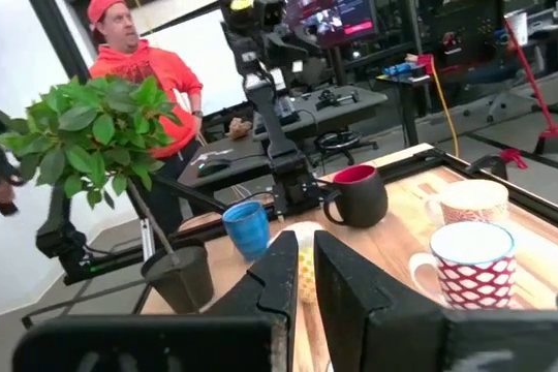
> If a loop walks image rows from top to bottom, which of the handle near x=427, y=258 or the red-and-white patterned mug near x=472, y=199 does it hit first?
The red-and-white patterned mug
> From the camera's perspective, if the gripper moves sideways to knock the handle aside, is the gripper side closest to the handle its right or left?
Right
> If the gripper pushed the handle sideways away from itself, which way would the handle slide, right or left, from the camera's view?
Right
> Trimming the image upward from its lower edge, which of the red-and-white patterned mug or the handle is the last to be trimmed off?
The red-and-white patterned mug
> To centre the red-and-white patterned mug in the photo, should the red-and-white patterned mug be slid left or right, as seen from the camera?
Left
